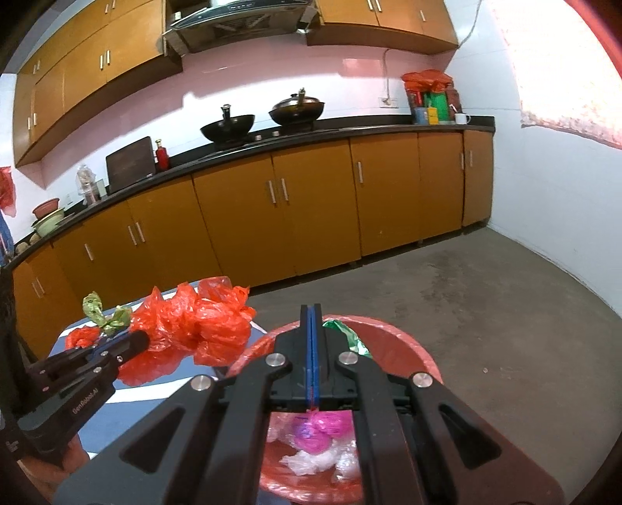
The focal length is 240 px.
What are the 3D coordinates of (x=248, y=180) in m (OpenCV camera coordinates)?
(-0.273, -0.327, 1.017)

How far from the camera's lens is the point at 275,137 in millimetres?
1087

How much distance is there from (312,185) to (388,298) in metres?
0.649

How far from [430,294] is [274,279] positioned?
804 millimetres

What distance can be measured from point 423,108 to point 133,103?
2.087 meters

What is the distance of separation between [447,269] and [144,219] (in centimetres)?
161.0

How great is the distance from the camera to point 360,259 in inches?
55.78

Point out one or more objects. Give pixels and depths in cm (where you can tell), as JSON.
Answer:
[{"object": "red bag", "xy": [202, 326], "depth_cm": 16.0}, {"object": "bin", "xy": [408, 342], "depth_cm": 28.9}, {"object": "green bag", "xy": [351, 336]}]

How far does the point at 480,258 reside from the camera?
117.4 centimetres

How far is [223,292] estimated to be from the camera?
7.40 inches

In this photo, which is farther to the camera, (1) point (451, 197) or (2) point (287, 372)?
(1) point (451, 197)

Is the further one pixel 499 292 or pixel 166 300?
pixel 499 292

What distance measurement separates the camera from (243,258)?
1168 millimetres

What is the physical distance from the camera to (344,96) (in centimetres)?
140.8

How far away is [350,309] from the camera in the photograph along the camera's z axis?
1.080 meters

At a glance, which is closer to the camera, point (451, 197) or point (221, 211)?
point (221, 211)

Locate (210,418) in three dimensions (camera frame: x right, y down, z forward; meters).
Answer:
(-0.030, 0.050, 0.055)

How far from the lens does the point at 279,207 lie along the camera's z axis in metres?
1.102
